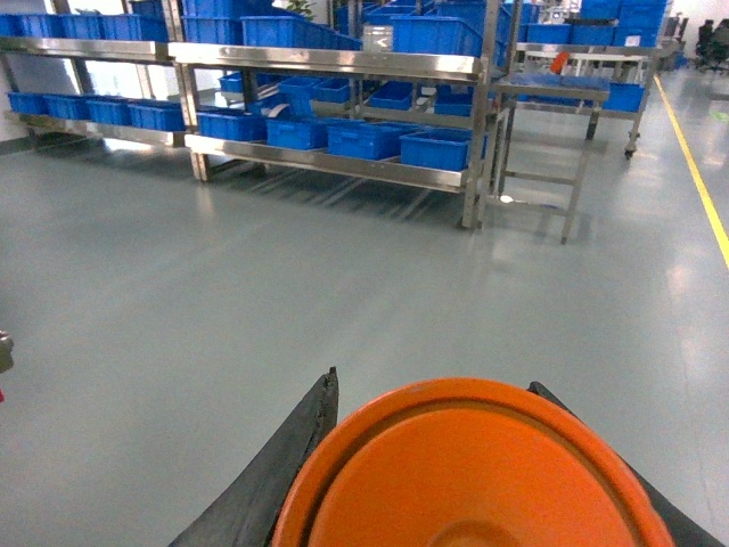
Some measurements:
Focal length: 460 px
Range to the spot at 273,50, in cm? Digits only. 246.6
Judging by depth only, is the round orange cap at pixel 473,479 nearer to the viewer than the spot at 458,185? Yes
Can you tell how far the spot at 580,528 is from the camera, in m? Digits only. 0.067
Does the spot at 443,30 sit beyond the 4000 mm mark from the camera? No
